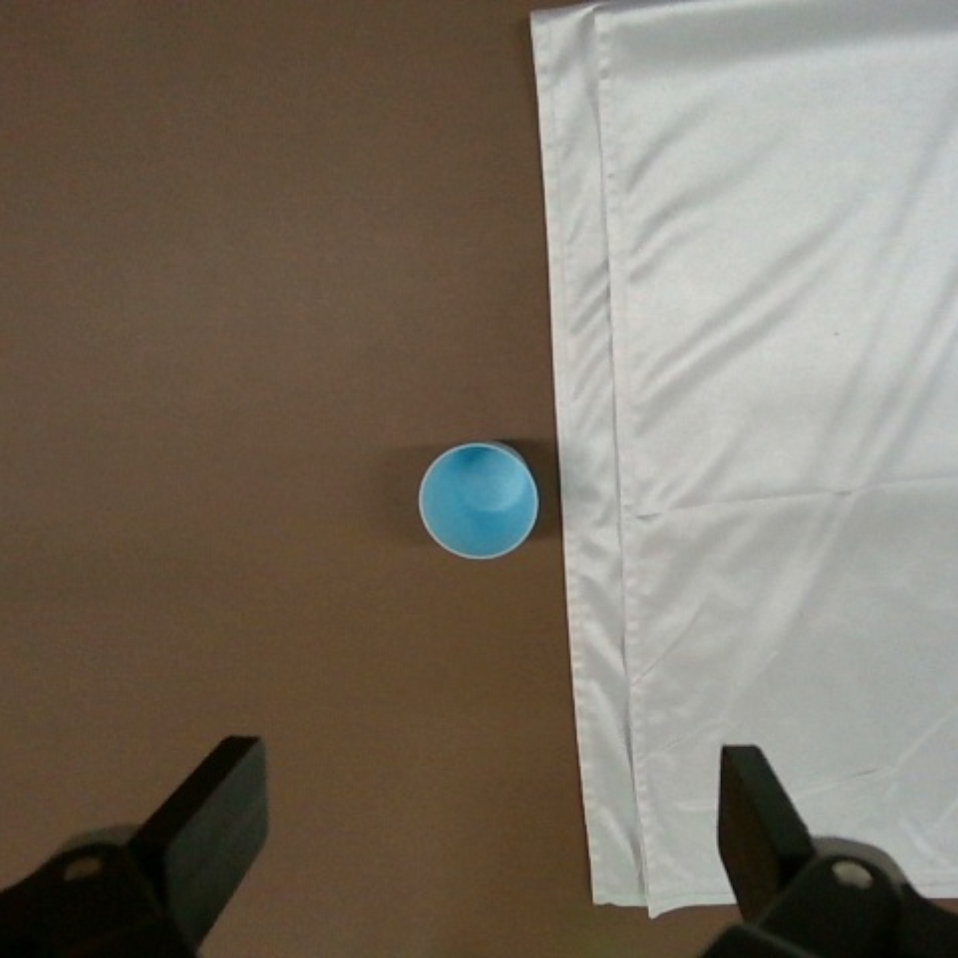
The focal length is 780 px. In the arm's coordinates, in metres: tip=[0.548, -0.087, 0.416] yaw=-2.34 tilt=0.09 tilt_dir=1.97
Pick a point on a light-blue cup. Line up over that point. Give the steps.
Light-blue cup: pixel (478, 499)
Where the gripper would land: (549, 474)
Gap right in the image ≈ -0.054 m
Gap up in the image ≈ -0.018 m
Image right, in the arm's axes = (cos(yaw), sin(yaw)) = (cos(-2.34), sin(-2.34)) = (-0.696, -0.718)
Image up, in the arm's axes = (-sin(yaw), cos(yaw)) = (0.718, -0.696)
Move = gap right × image right + gap up × image up = -0.054 × (-0.696, -0.718) + (-0.018) × (0.718, -0.696) = (0.025, 0.051) m
Goal = tip + move = (0.548, -0.087) + (0.025, 0.051) = (0.573, -0.036) m
Distance to move = √(0.025² + 0.051²) = 0.057 m
Lined up to begin with (within 0.02 m)? 0.057 ≥ 0.02, so no
